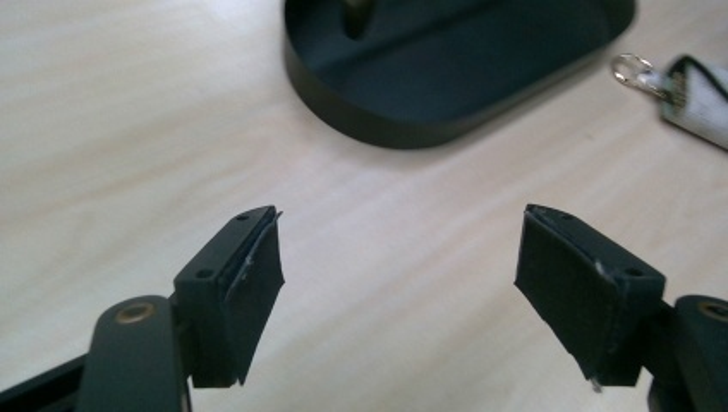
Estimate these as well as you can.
- Is the surface at (x=91, y=301) out past 8 centimetres from the camera? Format: JSON
- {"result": true}
- Camera distance of the surface at (x=273, y=24)? In cm, please. Format: JSON
- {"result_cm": 25.3}
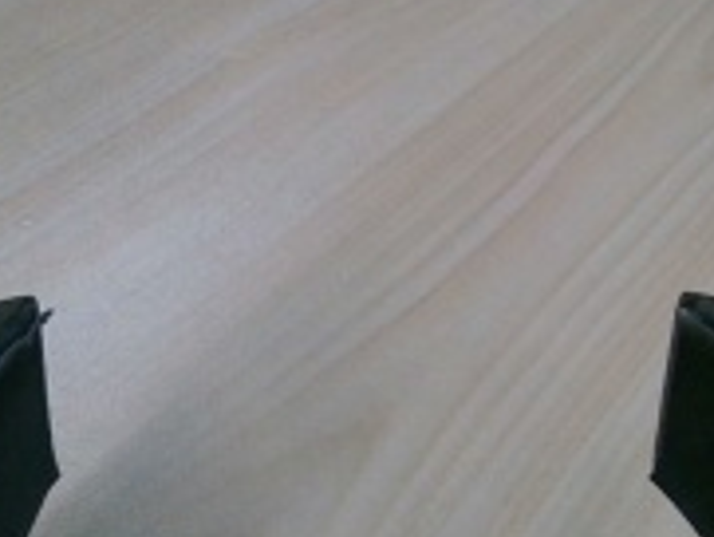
- Is the surface at (x=238, y=25) out past 40 centimetres from the camera? Format: JSON
- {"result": false}
- Camera distance of the surface at (x=65, y=29)? In cm, please. Format: JSON
- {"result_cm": 17.4}
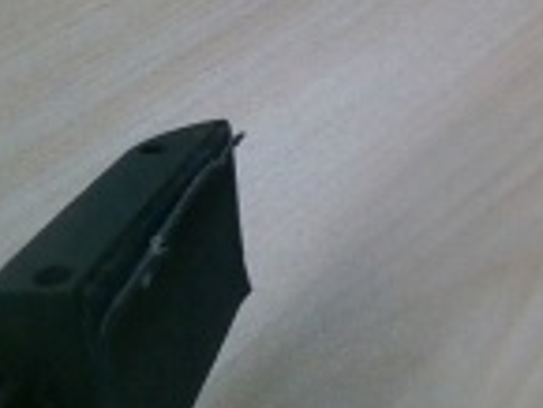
- Is the surface at (x=264, y=271) out past 40 centimetres from the camera? Format: JSON
- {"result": false}
- Camera distance of the surface at (x=226, y=342)? In cm, please. Format: JSON
- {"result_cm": 14.5}
